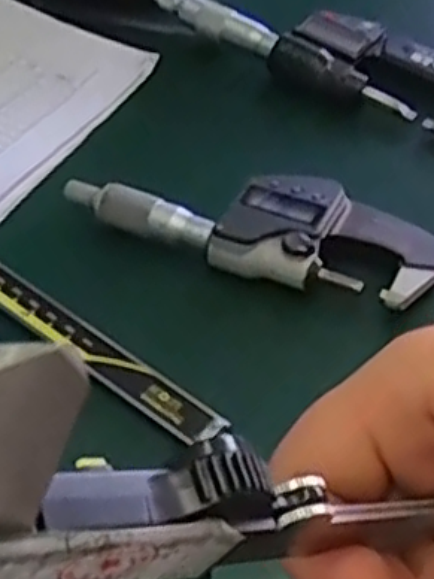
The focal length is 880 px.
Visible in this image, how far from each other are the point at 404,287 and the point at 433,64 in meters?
0.153

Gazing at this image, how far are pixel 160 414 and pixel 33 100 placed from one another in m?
0.198

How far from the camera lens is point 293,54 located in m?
0.450

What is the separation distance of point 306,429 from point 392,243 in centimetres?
20.1

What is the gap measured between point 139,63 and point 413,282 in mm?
198

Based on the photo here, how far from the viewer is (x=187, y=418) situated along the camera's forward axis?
12.82 inches

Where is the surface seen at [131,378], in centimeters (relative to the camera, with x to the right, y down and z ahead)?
(-3.2, 3.4, 33.8)

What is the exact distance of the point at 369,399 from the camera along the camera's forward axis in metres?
0.184

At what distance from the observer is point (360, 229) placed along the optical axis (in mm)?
378

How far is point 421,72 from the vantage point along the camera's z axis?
451 mm

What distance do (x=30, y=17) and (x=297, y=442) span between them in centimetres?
36.8

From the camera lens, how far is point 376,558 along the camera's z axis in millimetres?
179

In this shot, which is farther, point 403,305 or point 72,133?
point 72,133

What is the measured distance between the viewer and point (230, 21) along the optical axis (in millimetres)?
460

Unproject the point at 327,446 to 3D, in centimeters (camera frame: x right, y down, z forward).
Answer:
(2.4, 3.4, 18.6)

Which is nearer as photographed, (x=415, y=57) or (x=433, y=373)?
(x=433, y=373)

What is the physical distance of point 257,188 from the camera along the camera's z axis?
384mm

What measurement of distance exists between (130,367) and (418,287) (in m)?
0.121

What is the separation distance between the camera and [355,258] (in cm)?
36.8

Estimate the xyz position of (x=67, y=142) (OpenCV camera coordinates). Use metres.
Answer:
(-0.071, -0.070, 0.431)

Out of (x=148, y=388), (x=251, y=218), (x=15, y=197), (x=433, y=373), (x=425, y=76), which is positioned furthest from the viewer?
(x=425, y=76)

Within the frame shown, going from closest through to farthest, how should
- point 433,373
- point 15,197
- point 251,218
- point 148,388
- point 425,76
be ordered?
point 433,373, point 148,388, point 251,218, point 15,197, point 425,76

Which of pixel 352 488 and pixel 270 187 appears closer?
pixel 352 488
